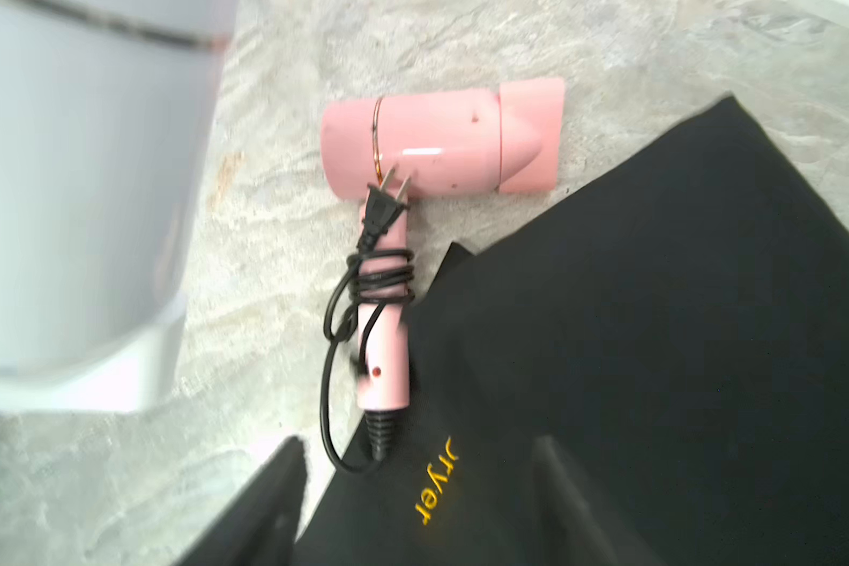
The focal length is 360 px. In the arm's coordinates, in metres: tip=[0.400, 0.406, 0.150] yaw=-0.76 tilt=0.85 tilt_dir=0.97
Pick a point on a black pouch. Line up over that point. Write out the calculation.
Black pouch: at (684, 346)
Going straight down, the gripper lands at: (464, 426)
Offset right in the picture ≈ 0.124 m
Offset up in the picture ≈ 0.041 m
Picture right, in the arm's axes = (cos(yaw), sin(yaw)) = (cos(-0.76), sin(-0.76)) = (0.725, -0.689)
Picture up, in the arm's axes = (-sin(yaw), cos(yaw)) = (0.689, 0.725)
Move = offset right × picture right + offset up × picture up = 0.124 × (0.725, -0.689) + 0.041 × (0.689, 0.725) = (0.118, -0.056) m
Goal = tip + move = (0.400, 0.406) + (0.118, -0.056) = (0.518, 0.350) m
Distance to move = √(0.118² + (-0.056)²) = 0.131 m
Lined up to begin with (within 0.02 m)? 0.131 ≥ 0.02, so no
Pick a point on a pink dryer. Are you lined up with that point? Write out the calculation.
Pink dryer: at (423, 146)
Going straight down, the gripper lands at: (464, 426)
Offset right in the picture ≈ -0.014 m
Offset up in the picture ≈ 0.140 m
Picture right, in the arm's axes = (cos(yaw), sin(yaw)) = (cos(-0.76), sin(-0.76)) = (0.725, -0.689)
Picture up, in the arm's axes = (-sin(yaw), cos(yaw)) = (0.689, 0.725)
Move = offset right × picture right + offset up × picture up = -0.014 × (0.725, -0.689) + 0.140 × (0.689, 0.725) = (0.086, 0.111) m
Goal = tip + move = (0.400, 0.406) + (0.086, 0.111) = (0.486, 0.517) m
Distance to move = √(0.086² + 0.111²) = 0.140 m
Lined up (within 0.02 m)? 0.140 ≥ 0.02, so no
